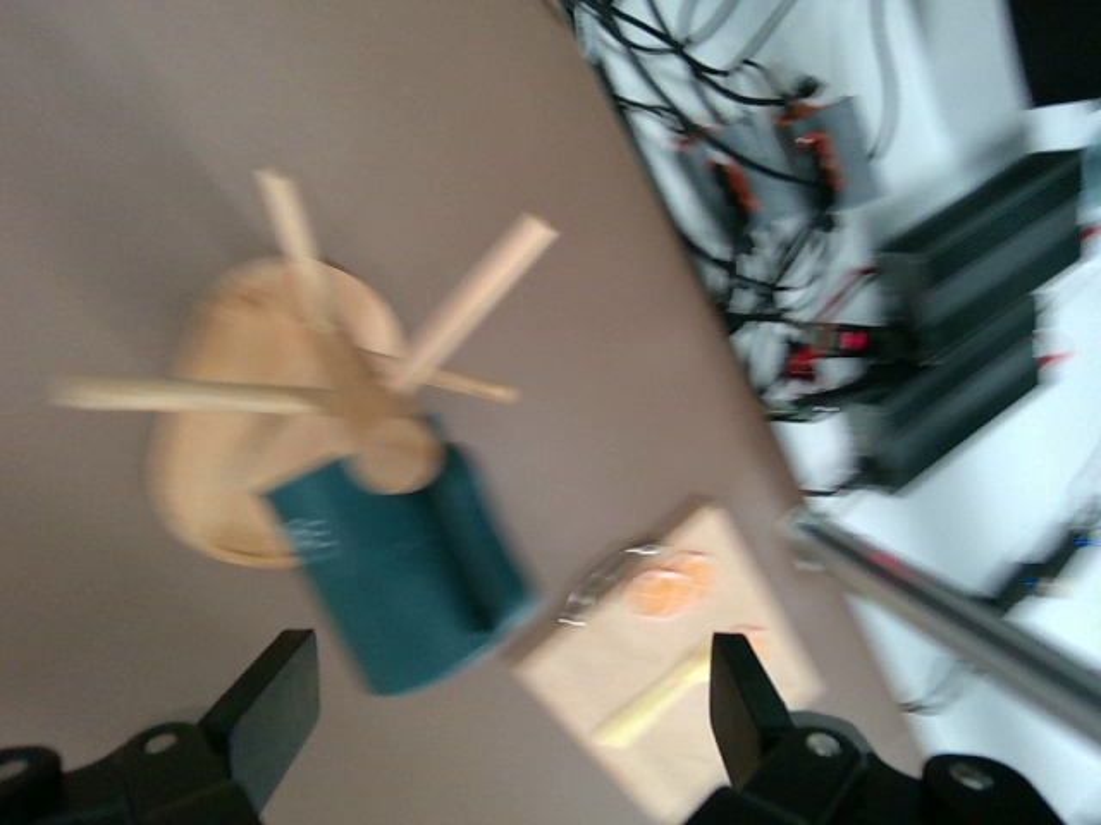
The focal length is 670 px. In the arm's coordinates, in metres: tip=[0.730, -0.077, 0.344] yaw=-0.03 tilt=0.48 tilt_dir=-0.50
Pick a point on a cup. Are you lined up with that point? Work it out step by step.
Cup: pixel (406, 576)
Spot straight below the gripper: (424, 528)
Offset right in the picture: about -0.009 m
Offset up in the picture: about -0.016 m
Picture right, in the arm's axes = (cos(yaw), sin(yaw)) = (cos(-0.03), sin(-0.03)) = (1.000, -0.030)
Picture up, in the arm's axes = (-sin(yaw), cos(yaw)) = (0.030, 1.000)
Move = offset right * picture right + offset up * picture up = -0.009 * (1.000, -0.030) + (-0.016) * (0.030, 1.000) = (-0.009, -0.016) m
Target = tip + move = (0.730, -0.077) + (-0.009, -0.016) = (0.721, -0.093) m
Distance to move = sqrt((-0.009)^2 + (-0.016)^2) = 0.018 m
Lined up (within 0.02 m)? 0.018 < 0.02, so yes
